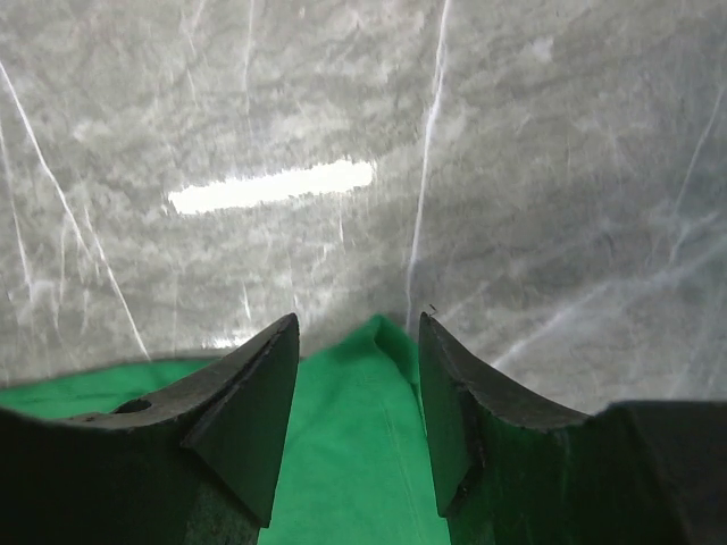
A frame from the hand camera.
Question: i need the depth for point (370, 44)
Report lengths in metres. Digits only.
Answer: 0.167

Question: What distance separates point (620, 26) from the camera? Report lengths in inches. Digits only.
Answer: 5.9

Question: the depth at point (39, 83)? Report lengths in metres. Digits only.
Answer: 0.198

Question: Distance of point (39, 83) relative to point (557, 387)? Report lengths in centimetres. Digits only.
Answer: 26.4

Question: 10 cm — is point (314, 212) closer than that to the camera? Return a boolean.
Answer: false

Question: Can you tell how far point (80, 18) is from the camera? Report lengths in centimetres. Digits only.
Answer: 18.7

